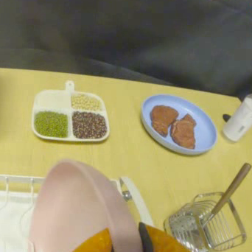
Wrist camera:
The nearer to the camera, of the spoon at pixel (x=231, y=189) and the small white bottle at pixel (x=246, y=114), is the spoon.
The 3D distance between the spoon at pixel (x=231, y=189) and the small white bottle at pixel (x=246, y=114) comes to 0.334 meters.
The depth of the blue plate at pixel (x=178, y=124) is 0.618 meters.
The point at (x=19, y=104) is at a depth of 0.524 meters.
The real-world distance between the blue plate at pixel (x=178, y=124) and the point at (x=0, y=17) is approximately 0.663 meters.
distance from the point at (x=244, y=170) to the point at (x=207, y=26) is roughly 0.650 meters
